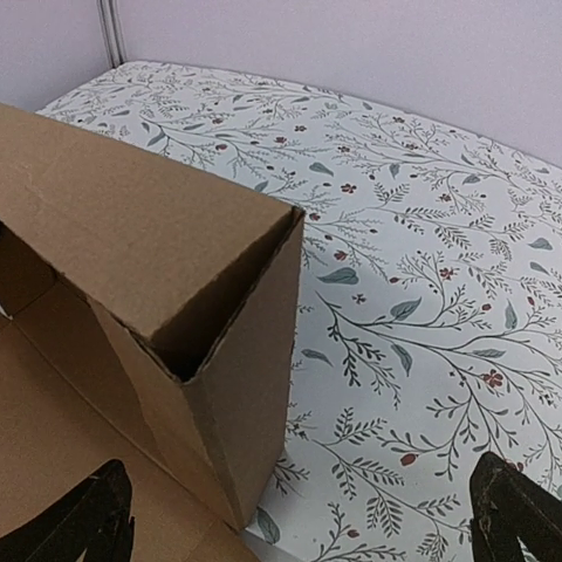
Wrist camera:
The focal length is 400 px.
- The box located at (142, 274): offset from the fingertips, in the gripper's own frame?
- 39 mm to the left, 49 mm up and 23 mm forward
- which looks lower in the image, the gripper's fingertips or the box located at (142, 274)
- the gripper's fingertips
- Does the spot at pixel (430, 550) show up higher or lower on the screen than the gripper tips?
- lower
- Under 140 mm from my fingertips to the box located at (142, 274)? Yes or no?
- yes
